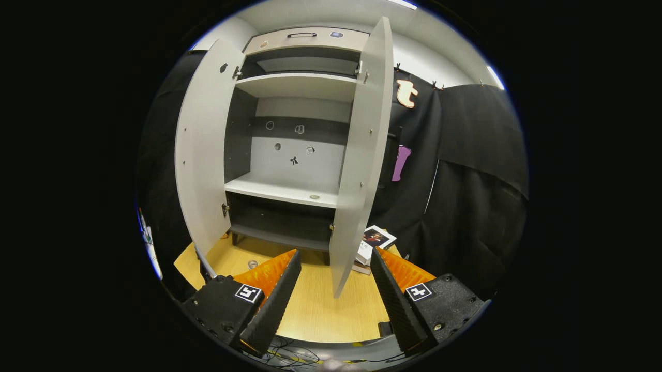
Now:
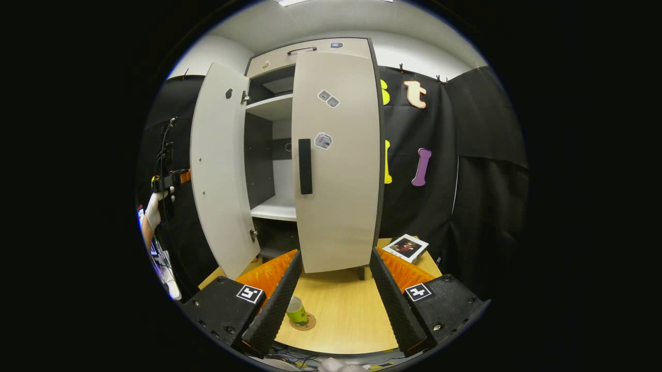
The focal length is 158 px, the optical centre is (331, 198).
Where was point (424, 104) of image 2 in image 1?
[412, 104]
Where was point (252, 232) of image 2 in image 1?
[224, 207]
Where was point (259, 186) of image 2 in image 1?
[235, 161]
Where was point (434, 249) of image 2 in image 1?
[403, 245]
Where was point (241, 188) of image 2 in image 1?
[219, 161]
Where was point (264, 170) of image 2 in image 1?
[243, 145]
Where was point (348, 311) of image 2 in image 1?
[310, 296]
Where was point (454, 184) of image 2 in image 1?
[431, 184]
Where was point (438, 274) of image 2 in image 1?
hidden
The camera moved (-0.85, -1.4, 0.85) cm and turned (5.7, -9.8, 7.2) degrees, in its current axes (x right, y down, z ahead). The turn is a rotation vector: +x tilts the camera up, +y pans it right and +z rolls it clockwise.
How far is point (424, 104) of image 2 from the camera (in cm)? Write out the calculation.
Match in image 1: (412, 104)
Lens distortion: too large to triangulate
Depth by eye ≈ 75.9 cm
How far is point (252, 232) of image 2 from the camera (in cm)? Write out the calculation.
Match in image 1: (224, 207)
Lens distortion: too large to triangulate
Depth by eye ≈ 57.3 cm
